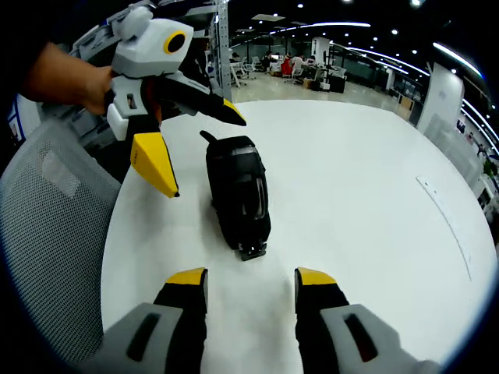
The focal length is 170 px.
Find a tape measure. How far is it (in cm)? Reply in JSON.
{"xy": [238, 194], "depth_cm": 12.6}
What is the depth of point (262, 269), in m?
0.145
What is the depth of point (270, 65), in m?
4.406
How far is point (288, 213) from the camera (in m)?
0.189
